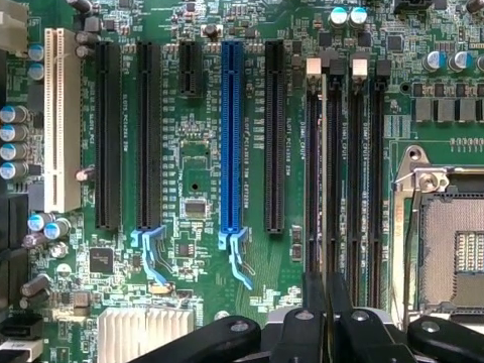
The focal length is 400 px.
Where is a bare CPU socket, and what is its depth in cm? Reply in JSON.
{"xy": [472, 248], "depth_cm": 19.1}
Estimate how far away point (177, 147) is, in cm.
19.6
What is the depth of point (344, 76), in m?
0.19
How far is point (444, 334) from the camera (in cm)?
9.2
